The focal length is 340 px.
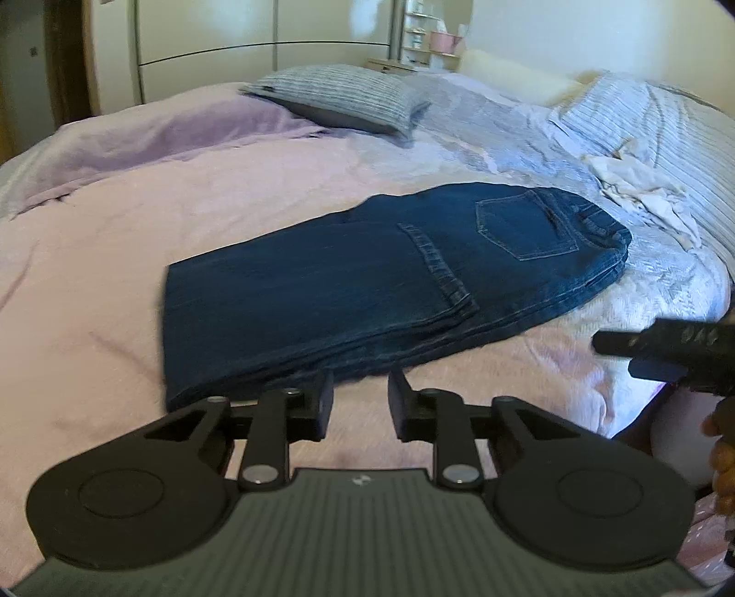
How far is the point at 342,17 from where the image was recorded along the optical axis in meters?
1.55

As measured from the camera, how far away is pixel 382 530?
0.151 feet

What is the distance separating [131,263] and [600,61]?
1.46 meters

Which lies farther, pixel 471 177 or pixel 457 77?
pixel 457 77

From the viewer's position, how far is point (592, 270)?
0.36m

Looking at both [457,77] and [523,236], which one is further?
[457,77]

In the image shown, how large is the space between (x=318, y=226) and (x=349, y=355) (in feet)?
0.58

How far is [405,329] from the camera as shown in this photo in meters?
0.29

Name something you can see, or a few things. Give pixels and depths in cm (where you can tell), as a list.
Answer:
- striped quilt [666, 120]
- striped grey pillow [340, 94]: 65.8 cm
- pink bedcover [101, 285]: 32.5 cm
- crumpled white cloth [643, 188]: 57.4 cm

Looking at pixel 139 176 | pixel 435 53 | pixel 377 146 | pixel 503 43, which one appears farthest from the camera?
pixel 435 53

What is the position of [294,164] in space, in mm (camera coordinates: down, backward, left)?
(-246, -617, 125)

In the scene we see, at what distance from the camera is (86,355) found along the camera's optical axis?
238mm

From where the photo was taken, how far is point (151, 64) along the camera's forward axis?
1266 millimetres

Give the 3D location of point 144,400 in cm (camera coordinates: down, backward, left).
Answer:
(8.4, -21.9, 16.7)

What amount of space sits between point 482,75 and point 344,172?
1.04m

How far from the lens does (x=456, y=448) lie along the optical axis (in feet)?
0.23

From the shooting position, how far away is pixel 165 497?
0.05 m

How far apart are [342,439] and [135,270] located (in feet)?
1.08
